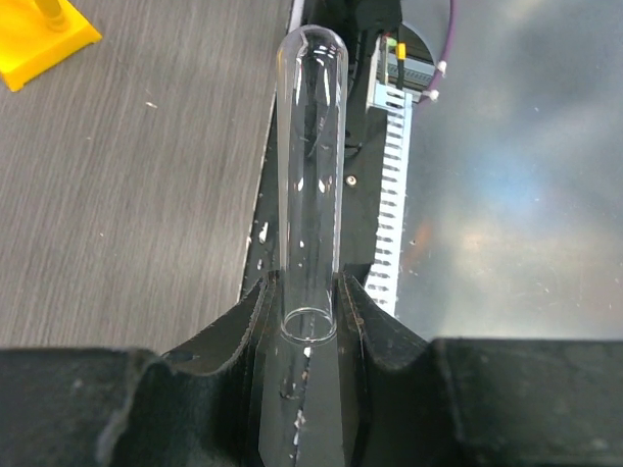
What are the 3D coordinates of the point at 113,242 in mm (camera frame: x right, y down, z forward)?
(-146, 6, 297)

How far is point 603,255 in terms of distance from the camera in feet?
1.314

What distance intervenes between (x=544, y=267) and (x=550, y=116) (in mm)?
166

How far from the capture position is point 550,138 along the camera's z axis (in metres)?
0.414

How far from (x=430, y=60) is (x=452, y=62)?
0.086 ft

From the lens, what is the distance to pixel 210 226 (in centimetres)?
31.6

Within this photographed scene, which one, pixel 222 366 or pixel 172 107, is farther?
pixel 172 107

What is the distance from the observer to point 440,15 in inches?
16.27

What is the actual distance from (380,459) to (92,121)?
1.070 ft

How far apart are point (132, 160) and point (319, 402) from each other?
236 millimetres

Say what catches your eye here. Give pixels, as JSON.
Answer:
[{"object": "clear glass test tube", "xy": [308, 177]}]

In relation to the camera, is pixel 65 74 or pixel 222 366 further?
pixel 65 74

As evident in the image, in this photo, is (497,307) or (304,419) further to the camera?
(497,307)

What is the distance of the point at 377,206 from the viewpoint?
1.150 ft

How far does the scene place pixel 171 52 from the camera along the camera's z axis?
335 mm

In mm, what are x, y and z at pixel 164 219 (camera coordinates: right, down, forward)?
(-112, -11, 308)

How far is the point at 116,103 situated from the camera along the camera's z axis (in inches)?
12.45

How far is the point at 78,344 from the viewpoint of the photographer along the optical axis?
27.9 centimetres
